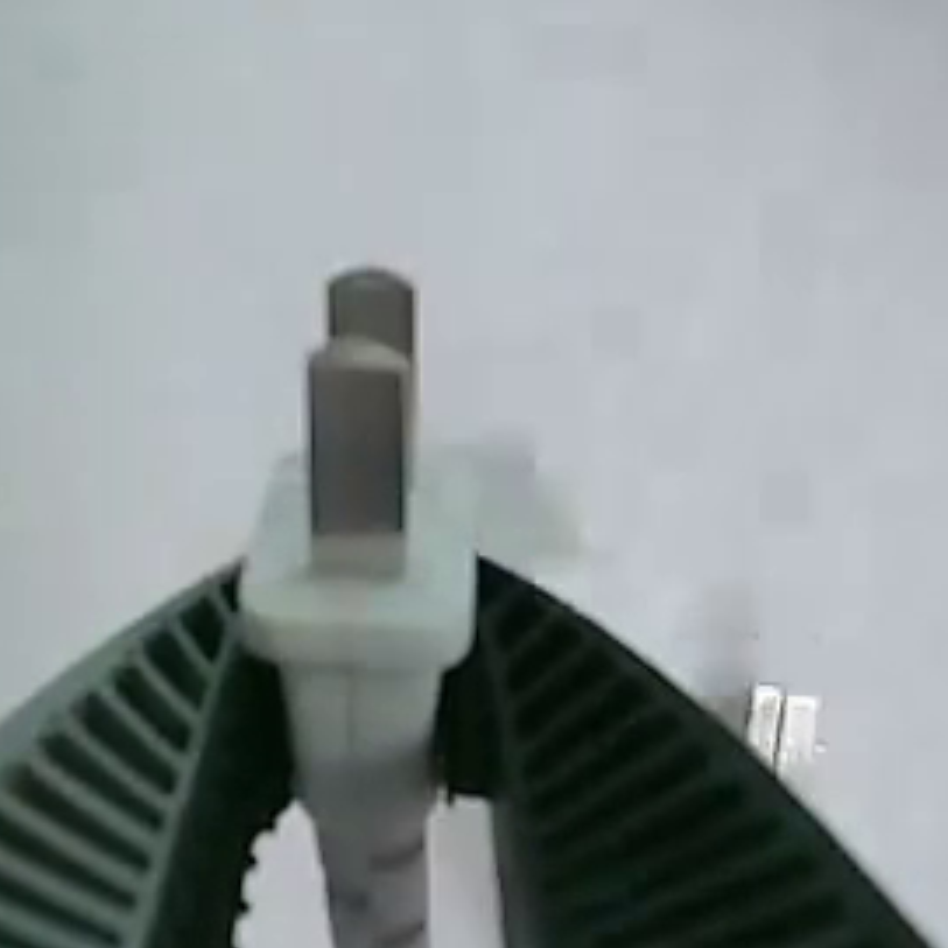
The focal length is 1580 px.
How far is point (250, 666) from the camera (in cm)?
11.6
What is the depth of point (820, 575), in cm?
26.6
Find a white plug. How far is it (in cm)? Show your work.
Pixel: (358, 592)
Opposite edges: (246, 640), (470, 640)
Span in the image = 470 - 246 = 224 px
Actual span ~ 1.6 cm
Depth = focal length * actual span / span in the image = 1580 * 1.6 / 224 = 11.3 cm
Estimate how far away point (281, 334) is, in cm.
27.0
